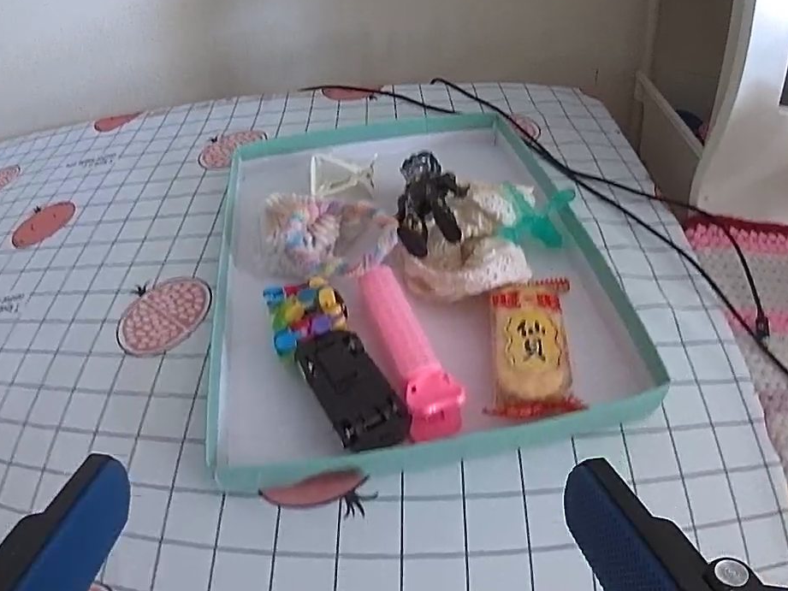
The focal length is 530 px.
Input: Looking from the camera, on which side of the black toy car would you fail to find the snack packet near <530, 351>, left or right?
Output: Left.
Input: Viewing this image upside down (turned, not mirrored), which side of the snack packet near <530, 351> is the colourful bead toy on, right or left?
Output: Right.
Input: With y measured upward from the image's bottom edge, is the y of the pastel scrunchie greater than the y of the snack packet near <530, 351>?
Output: Yes.
